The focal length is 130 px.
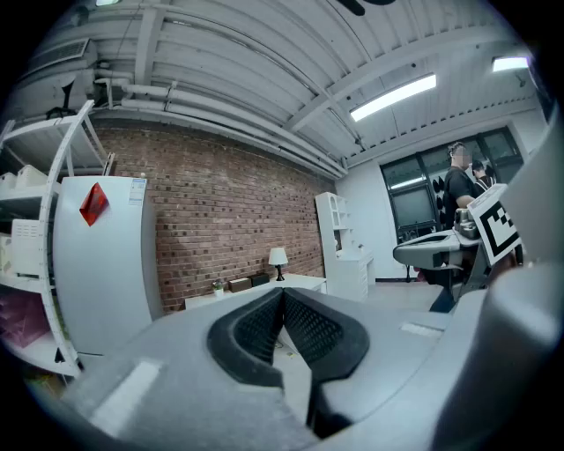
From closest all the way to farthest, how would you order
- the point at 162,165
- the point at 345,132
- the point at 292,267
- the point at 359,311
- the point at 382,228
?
the point at 359,311
the point at 162,165
the point at 292,267
the point at 345,132
the point at 382,228

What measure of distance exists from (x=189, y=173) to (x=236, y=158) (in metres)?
0.639

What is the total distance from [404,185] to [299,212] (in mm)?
2694

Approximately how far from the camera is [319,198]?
240.2cm

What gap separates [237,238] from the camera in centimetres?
141.9

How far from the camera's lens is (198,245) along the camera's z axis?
114.2 centimetres

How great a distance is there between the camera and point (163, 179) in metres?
1.000

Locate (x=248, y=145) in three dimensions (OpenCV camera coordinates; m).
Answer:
(-0.497, -1.127, 1.739)

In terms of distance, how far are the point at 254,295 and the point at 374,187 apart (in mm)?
3480

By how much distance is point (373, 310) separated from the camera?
0.203 feet

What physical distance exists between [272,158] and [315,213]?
1257 millimetres

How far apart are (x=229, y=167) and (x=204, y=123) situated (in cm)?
60.6

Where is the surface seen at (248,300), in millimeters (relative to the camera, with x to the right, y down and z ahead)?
(-24, 54, 84)

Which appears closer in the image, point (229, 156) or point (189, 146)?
point (189, 146)

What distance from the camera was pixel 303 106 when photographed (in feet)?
5.188

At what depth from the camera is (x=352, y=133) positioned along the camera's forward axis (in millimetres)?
2171

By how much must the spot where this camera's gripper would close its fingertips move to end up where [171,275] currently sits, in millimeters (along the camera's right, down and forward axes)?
(-980, 400, 819)

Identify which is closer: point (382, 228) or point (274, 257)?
point (274, 257)

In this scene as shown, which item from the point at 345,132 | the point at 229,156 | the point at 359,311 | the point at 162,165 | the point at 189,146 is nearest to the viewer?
the point at 359,311

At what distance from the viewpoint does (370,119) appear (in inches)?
70.98

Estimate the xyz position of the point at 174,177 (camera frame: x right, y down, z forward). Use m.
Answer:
(-1.072, -0.458, 1.071)

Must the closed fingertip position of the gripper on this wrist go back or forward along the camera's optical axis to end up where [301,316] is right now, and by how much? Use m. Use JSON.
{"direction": "back", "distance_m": 0.028}

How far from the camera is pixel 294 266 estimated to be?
1901 millimetres

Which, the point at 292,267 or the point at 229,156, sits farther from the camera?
the point at 292,267

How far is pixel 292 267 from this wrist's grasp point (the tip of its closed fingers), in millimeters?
1848

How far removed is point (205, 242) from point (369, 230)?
3.144m

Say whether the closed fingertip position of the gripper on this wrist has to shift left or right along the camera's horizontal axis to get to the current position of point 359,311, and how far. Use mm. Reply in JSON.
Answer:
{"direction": "right", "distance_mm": 37}
